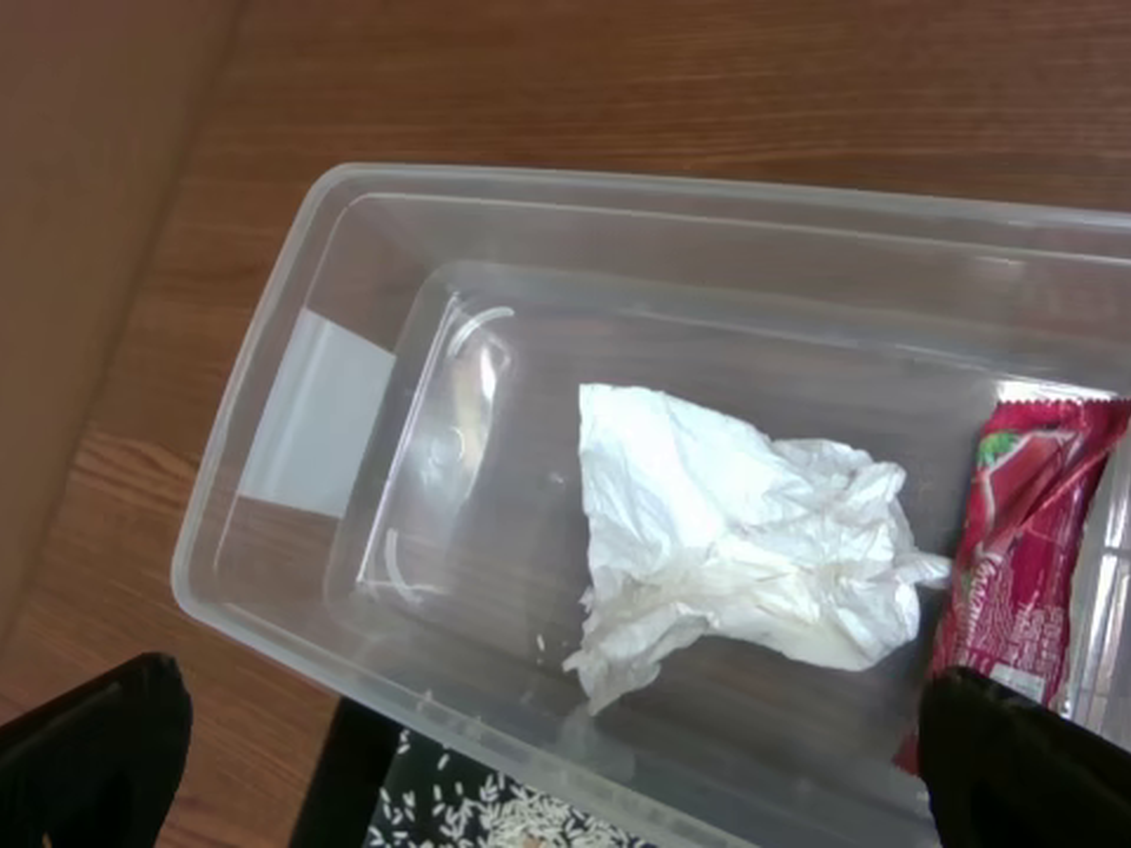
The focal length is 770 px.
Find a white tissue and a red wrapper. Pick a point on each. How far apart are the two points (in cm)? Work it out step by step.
White tissue: at (752, 550), depth ≈ 27.1 cm
Red wrapper: at (1044, 439), depth ≈ 25.6 cm
Offset in the image plane ≈ 10.3 cm
Depth offset = 27.1 − 25.6 = 1.5 cm
Straight-line distance = √(offset in the image plane² + depth offset²) = √(10.3² + 1.5²) = 10.4 cm
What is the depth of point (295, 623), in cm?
30.4
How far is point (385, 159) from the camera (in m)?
0.45
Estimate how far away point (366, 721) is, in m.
0.33
